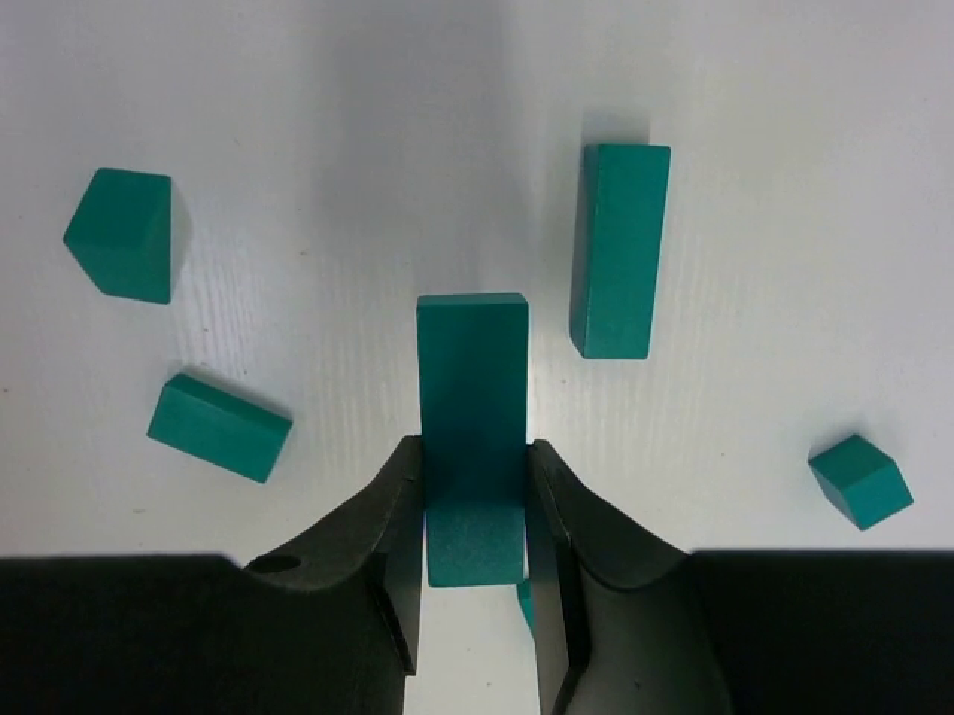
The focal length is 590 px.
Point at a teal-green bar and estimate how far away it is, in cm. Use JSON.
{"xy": [473, 392], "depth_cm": 13.8}
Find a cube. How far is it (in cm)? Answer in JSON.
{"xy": [860, 480], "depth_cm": 24.1}
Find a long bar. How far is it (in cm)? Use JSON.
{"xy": [620, 250], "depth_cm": 20.5}
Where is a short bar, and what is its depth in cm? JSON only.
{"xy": [219, 426], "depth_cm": 23.2}
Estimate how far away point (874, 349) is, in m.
0.25
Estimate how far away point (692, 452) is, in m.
0.26
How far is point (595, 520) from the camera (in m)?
0.09
